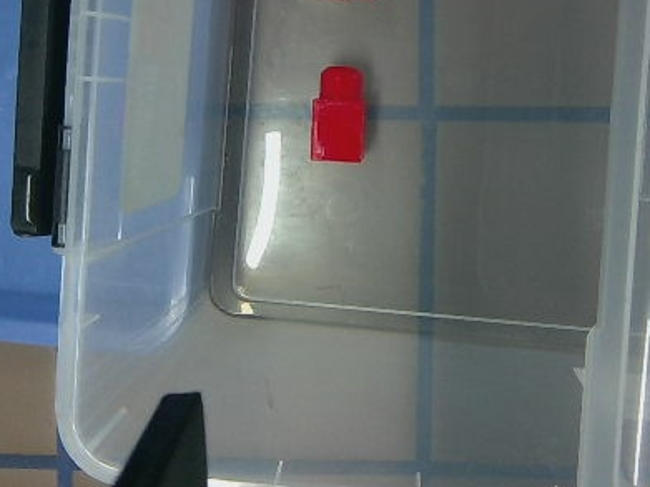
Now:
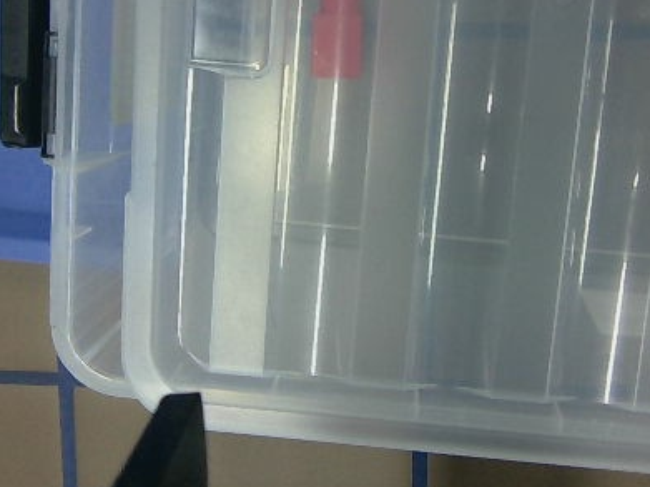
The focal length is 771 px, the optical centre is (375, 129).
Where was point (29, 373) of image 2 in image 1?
[28, 456]
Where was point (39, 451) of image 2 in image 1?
out of view
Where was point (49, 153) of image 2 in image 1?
[59, 243]
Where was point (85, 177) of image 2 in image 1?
[95, 265]
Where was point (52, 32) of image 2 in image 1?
[66, 126]
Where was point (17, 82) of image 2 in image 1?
[30, 172]
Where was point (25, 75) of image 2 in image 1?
[38, 166]
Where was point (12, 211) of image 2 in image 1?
[16, 292]
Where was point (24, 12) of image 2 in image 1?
[39, 106]
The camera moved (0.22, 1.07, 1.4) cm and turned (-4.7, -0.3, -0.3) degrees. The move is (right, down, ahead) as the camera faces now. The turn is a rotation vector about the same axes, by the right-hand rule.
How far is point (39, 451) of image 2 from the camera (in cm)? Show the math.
In image 1: out of view, so can't triangulate
Estimated depth: about 51.7 cm
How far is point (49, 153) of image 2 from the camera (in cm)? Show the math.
In image 1: (59, 243)
Lens distortion: small
Corrected for the turn = (59, 243) rotated by (4.7, 0.3, 0.3) degrees = (66, 177)
Disparity in y = 177 - 153 = 24 px
Pixels from centre = 177 - 129 = 48 px
Depth = (focal length * move down - pixels from centre * move ahead) / disparity = (771 * 1.07 - 48 * 1.4) / 24 = (824.97 - 67.2) / 24 = 757.77 / 24 = 31.6 cm
